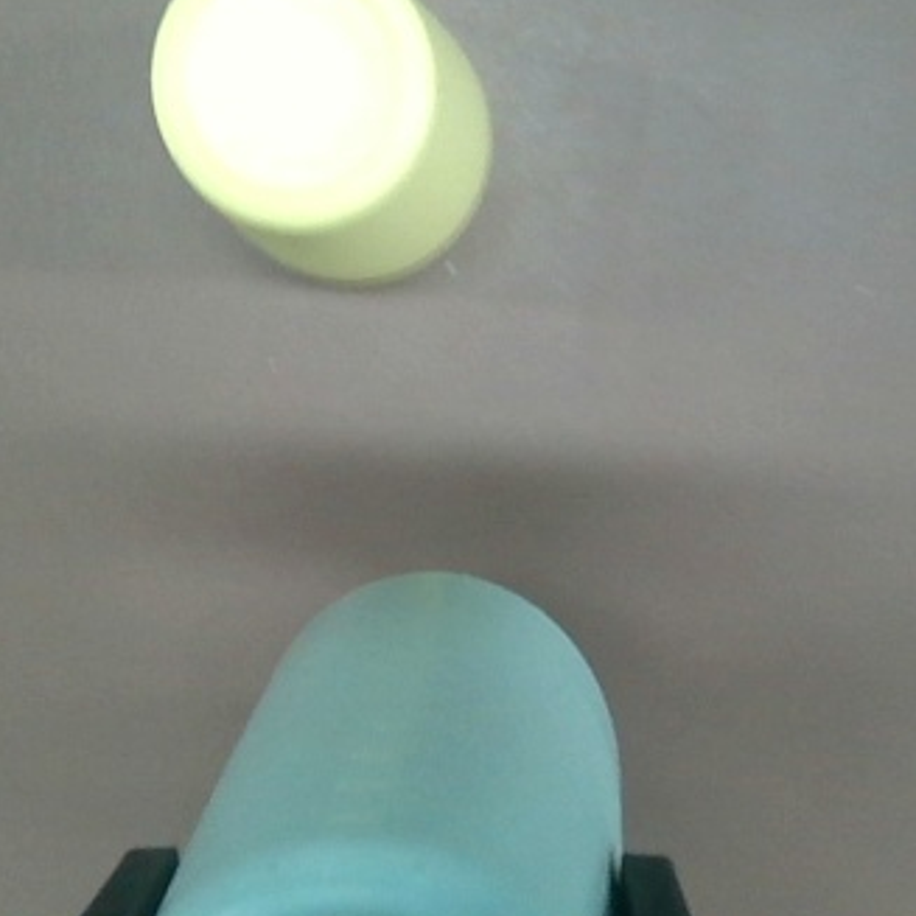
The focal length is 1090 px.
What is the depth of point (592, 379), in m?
0.30
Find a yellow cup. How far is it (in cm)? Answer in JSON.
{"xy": [317, 107], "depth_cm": 20.9}
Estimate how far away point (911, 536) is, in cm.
30.5
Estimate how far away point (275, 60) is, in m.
0.21
